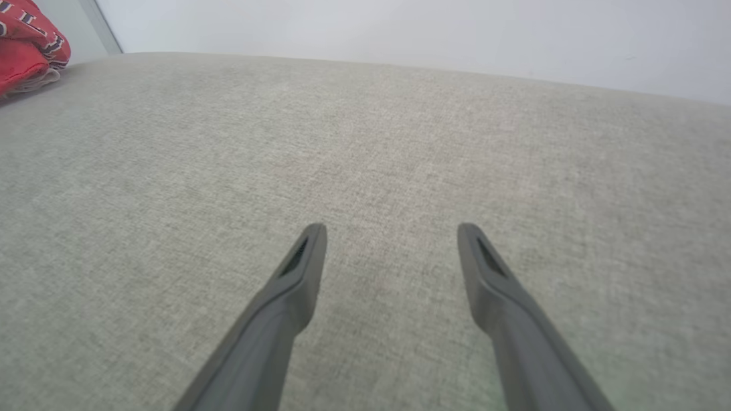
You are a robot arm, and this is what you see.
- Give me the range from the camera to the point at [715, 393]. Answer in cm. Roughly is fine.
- That's 7 cm.
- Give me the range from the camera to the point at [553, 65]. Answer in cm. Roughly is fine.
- That's 41 cm.
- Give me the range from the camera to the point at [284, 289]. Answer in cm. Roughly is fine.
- That's 8 cm.
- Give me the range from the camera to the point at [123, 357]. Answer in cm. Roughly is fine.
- That's 10 cm.
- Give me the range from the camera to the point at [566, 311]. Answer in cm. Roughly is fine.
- That's 10 cm.
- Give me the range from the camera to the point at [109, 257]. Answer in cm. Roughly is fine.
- That's 14 cm.
